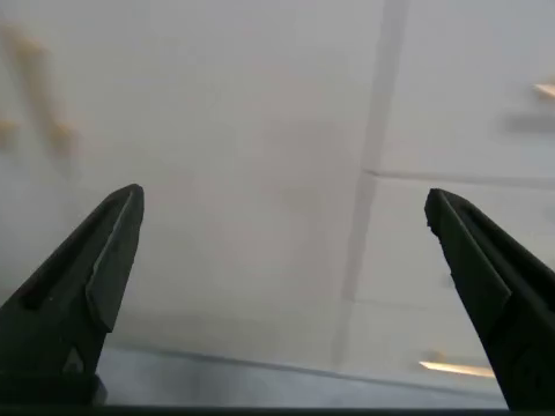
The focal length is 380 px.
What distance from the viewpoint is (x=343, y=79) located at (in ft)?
1.268

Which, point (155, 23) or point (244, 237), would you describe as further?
point (244, 237)

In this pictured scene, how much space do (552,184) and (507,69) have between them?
6.65 inches

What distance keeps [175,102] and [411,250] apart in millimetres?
372

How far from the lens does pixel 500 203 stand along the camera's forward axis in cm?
48.2

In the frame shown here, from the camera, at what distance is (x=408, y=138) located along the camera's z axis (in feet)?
1.403

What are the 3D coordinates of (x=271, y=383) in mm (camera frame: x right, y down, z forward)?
(-13, 362, 783)

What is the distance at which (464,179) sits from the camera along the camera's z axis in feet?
1.510

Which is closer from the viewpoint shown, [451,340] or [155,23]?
[155,23]

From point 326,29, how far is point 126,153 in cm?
27.4

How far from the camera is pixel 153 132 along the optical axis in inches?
17.34

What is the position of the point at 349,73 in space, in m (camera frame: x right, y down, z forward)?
(0.072, -0.135, 0.382)

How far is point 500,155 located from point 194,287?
1.581 feet

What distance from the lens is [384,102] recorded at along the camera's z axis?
1.315ft

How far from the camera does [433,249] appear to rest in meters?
0.536

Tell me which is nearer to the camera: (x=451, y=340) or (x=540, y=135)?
(x=540, y=135)

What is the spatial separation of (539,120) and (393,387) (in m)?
0.578

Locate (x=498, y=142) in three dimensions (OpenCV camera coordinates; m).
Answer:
(0.243, -0.072, 0.427)

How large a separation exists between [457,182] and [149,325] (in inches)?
24.09

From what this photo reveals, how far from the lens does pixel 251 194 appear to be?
497 millimetres

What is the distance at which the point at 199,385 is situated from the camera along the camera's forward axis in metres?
0.781
